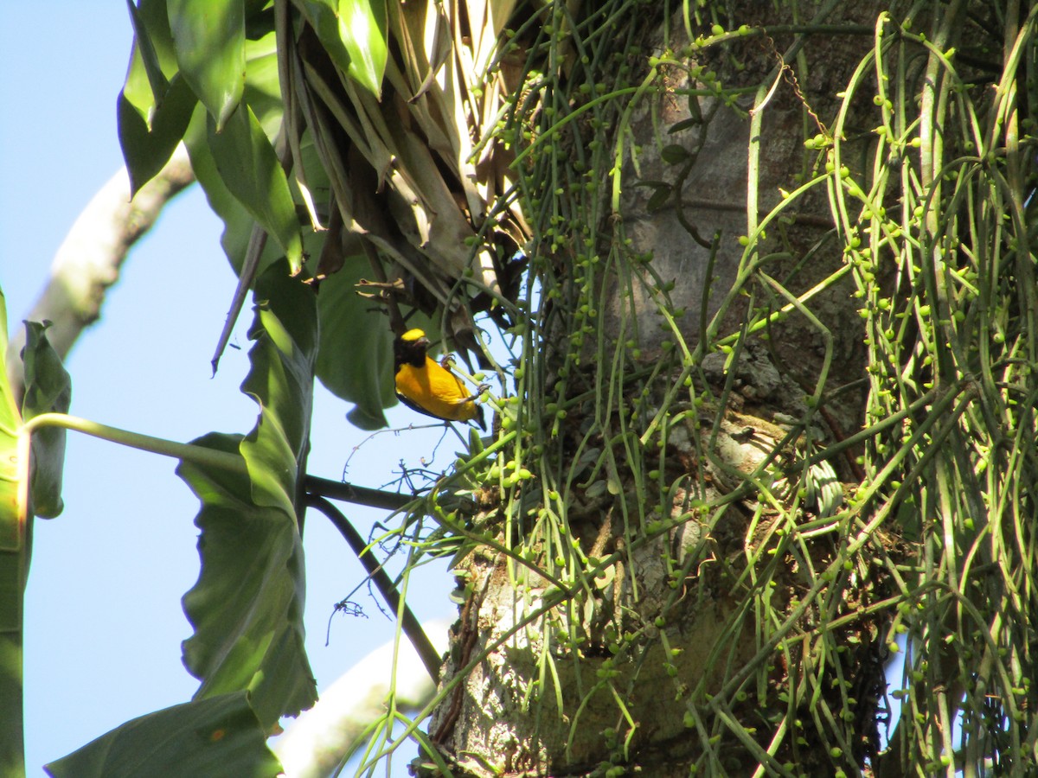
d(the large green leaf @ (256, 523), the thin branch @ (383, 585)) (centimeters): 12.4
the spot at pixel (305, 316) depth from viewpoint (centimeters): 125.3
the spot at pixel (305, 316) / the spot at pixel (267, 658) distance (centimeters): 28.1
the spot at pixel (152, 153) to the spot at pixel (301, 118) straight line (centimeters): 13.5
